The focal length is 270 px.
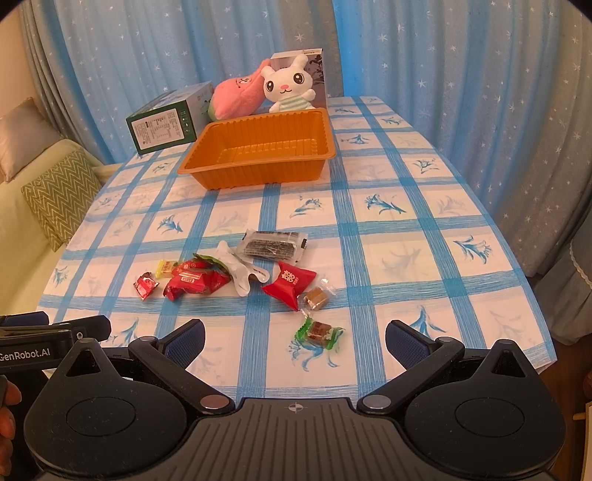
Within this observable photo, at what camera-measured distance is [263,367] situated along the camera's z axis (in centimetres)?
26.5

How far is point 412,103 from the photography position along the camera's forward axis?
2.540ft

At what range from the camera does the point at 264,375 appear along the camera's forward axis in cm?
25.9

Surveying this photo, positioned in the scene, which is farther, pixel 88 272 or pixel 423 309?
pixel 88 272

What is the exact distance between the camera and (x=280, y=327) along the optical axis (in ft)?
0.968

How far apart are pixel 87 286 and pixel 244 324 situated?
0.303 metres

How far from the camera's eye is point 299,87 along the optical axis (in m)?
0.573

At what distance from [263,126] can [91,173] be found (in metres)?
1.117

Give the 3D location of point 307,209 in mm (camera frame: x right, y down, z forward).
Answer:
(19, -73, 425)

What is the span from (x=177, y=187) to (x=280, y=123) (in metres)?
0.261

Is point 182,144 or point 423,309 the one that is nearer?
point 423,309

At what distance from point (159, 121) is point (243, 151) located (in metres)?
0.295

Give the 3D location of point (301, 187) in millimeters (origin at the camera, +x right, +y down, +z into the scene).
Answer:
(11, -118, 466)

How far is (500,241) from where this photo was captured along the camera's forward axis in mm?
326

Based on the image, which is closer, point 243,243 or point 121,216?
point 243,243

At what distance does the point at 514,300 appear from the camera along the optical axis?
0.261 meters

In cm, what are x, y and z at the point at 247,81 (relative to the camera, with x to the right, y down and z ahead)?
(-13.5, -48.9, 65.9)

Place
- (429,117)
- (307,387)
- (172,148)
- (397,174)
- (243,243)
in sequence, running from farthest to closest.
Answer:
1. (429,117)
2. (172,148)
3. (397,174)
4. (243,243)
5. (307,387)

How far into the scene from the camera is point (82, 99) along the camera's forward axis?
0.961m

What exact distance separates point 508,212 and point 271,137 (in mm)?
1115

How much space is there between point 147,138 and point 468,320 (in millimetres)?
842

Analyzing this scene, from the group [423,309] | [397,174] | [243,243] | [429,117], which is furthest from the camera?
[429,117]

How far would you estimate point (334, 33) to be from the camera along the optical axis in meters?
0.658
